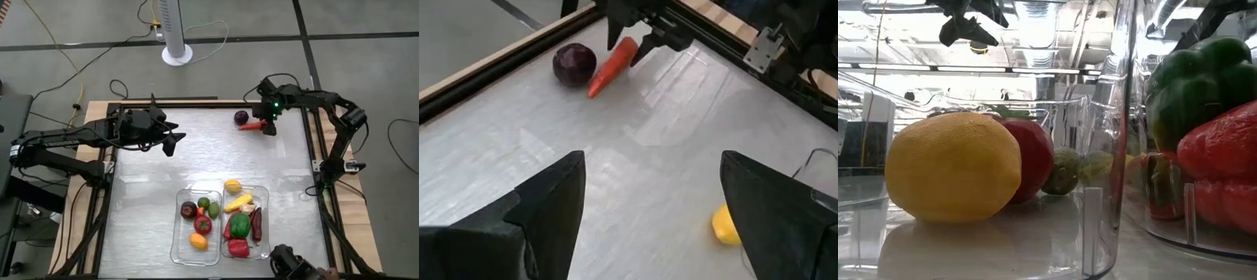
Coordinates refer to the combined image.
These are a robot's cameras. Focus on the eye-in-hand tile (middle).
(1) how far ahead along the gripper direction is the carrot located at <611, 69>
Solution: ~39.6 centimeters
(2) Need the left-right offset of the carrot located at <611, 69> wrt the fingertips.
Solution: 3.4 centimeters to the left
